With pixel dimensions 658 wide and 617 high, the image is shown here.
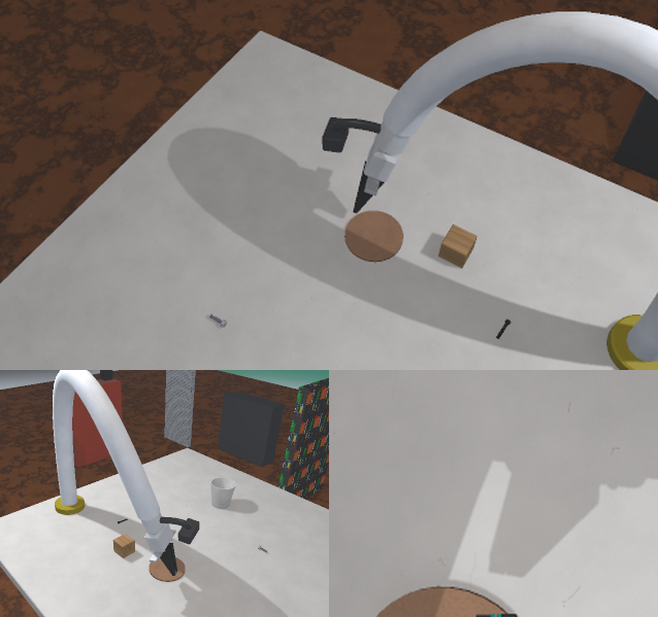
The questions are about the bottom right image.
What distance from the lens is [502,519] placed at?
0.519 feet

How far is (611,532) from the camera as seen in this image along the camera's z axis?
0.152 metres

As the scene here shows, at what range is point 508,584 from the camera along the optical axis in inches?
6.06

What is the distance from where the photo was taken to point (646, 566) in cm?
14.8

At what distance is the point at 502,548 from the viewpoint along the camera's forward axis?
15.7 centimetres

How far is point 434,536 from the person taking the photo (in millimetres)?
161
